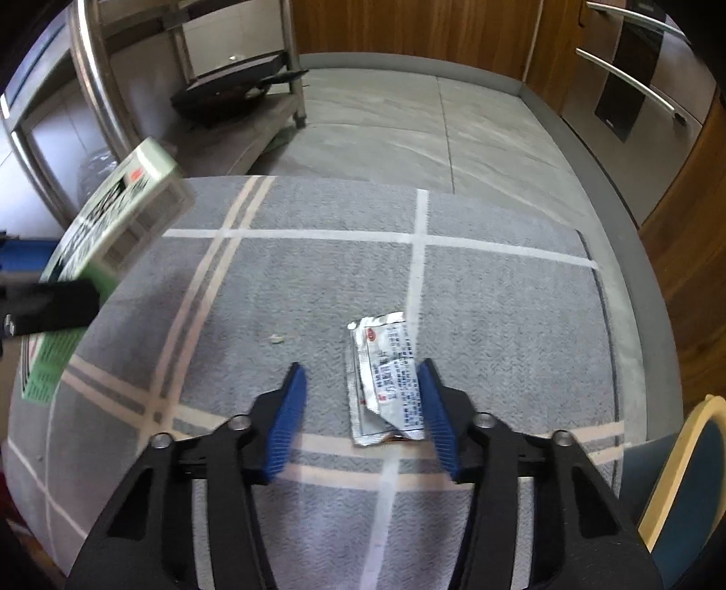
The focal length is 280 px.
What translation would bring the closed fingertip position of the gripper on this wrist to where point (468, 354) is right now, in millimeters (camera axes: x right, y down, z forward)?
(50, -10, 1)

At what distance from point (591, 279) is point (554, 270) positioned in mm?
35

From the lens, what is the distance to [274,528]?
9.0 cm

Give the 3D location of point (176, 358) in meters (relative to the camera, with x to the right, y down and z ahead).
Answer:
(-0.105, 0.032, 0.128)

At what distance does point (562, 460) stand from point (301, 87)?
83.7 centimetres

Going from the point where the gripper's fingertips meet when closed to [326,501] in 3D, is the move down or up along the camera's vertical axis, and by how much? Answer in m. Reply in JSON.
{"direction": "down", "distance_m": 0.051}

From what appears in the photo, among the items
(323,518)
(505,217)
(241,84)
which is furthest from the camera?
(241,84)

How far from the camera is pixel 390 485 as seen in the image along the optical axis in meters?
0.101

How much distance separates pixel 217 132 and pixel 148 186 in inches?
23.63

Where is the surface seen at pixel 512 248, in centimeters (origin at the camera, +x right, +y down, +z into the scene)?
(9.7, -3.4, 16.2)

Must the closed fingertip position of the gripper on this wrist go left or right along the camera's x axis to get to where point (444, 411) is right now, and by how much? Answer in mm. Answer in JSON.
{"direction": "right", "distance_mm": 25}

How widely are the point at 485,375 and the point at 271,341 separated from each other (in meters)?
0.108

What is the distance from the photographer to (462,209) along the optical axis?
0.179m

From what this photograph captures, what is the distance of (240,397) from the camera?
120 millimetres

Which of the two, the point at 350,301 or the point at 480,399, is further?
the point at 350,301

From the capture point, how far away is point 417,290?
0.148 metres

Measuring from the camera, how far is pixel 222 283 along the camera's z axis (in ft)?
0.496

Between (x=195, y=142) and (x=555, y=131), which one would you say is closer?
(x=195, y=142)

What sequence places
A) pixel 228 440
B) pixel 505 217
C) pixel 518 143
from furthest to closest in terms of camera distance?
pixel 518 143 → pixel 505 217 → pixel 228 440

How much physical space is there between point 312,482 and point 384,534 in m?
0.040

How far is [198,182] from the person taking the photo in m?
0.200

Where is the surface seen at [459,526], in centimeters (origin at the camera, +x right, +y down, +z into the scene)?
(4.2, 10.1, 8.9)

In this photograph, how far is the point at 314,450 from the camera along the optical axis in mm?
109

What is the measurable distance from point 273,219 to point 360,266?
0.070 metres

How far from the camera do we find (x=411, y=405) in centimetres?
11.0

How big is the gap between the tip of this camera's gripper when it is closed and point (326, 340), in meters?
0.026

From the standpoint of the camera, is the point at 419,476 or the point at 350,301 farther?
the point at 350,301
